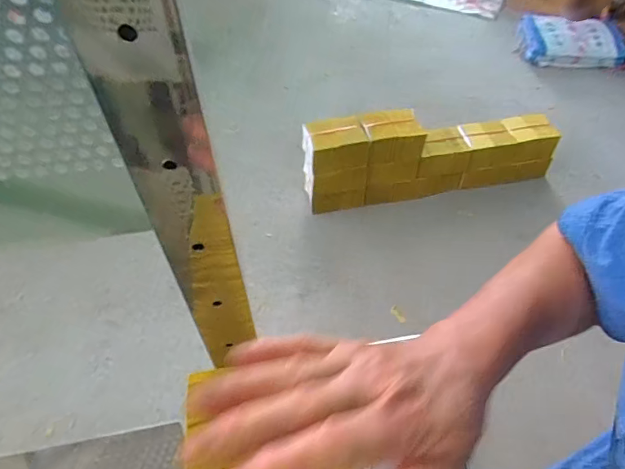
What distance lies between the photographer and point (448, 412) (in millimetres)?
211

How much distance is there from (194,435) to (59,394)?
1.34 meters

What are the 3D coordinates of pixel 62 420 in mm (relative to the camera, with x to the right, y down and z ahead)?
(-684, 513, 1227)

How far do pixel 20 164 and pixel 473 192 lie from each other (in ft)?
5.52

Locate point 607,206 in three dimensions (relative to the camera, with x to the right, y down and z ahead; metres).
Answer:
(0.247, -0.024, 0.336)

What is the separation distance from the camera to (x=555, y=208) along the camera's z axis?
6.371ft

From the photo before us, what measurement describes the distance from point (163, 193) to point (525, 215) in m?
1.97

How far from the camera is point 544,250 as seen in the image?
358mm

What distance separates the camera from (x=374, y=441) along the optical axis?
0.623 feet

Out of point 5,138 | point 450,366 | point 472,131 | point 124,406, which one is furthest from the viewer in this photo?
point 472,131

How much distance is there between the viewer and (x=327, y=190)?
158.8 cm

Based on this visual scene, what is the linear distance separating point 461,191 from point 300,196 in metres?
0.69

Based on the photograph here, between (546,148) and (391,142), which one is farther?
(546,148)

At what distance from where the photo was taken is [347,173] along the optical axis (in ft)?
5.17

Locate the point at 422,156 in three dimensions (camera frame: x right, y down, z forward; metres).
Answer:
(0.435, -0.309, 1.642)

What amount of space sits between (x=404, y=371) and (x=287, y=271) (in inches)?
52.25

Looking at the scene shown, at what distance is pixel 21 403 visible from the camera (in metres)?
1.26

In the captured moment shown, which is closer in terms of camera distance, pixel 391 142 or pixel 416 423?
pixel 416 423

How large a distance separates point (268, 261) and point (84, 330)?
2.014ft

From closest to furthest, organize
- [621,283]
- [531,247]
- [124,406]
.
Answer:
[621,283]
[531,247]
[124,406]

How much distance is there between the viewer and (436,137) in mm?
1655

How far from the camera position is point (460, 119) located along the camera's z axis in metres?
2.62

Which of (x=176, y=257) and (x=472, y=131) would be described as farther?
(x=472, y=131)
